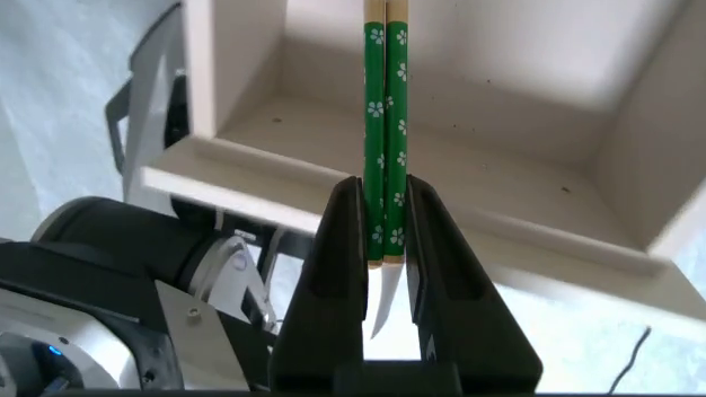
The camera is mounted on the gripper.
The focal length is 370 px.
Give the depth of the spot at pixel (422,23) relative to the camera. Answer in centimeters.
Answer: I'd say 32.2 centimeters.
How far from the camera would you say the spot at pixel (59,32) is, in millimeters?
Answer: Looks like 838 millimeters.
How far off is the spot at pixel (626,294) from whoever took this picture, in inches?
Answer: Estimated at 9.1 inches.
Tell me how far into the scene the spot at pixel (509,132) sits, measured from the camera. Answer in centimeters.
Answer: That's 35.4 centimeters.
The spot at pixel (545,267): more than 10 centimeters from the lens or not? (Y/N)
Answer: Y
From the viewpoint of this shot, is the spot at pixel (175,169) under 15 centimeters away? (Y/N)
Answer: N
